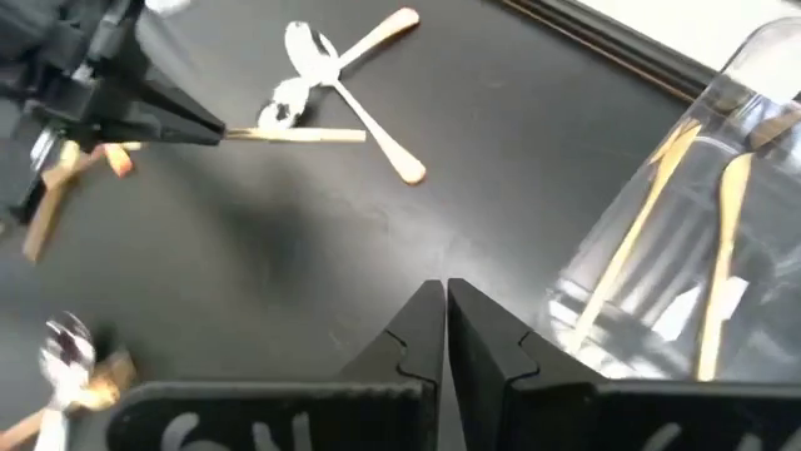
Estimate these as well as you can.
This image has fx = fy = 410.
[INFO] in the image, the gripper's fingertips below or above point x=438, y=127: below
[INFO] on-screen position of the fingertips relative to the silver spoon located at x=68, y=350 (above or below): above
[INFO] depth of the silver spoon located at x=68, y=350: 31.4 centimeters
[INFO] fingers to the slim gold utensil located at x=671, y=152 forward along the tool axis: 23.9 centimeters
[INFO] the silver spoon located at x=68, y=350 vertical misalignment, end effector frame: 14.4 centimeters down
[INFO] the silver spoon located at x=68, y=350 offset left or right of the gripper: 27.4 centimeters left
